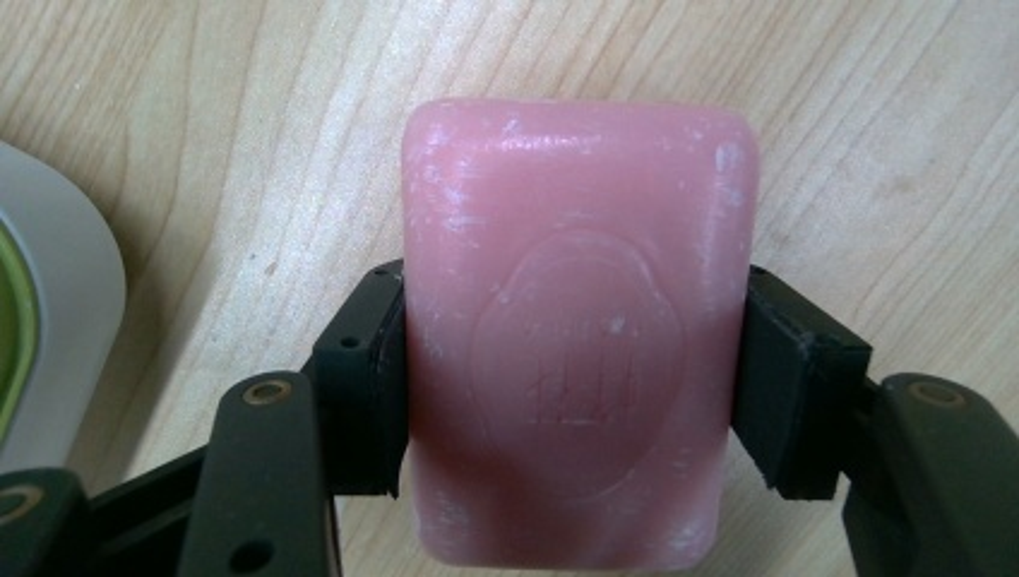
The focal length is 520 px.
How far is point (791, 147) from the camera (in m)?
0.098
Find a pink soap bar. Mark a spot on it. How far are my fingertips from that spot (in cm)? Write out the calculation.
Where the fingertips would meet: at (556, 298), depth ~ 11.2 cm
Pink soap bar: at (577, 200), depth ~ 6.7 cm
Ahead = object depth - fingertip depth = 6.7 - 11.2 = -4.5 cm
Right of the fingertips ~ -0.1 cm
Down from the fingertips ~ -1.3 cm
Distance = sqrt(ahead**2 + right**2 + down**2) = sqrt((-4.5)**2 + (-0.1)**2 + (-1.3)**2) = 4.7 cm
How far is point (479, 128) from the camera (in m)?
0.067
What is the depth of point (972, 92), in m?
0.095
